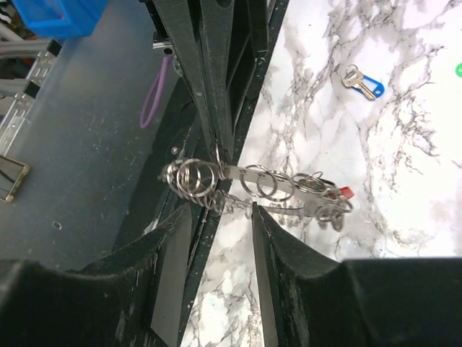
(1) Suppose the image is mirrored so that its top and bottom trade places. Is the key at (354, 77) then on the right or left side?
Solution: right
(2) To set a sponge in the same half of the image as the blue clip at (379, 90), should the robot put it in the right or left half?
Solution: right
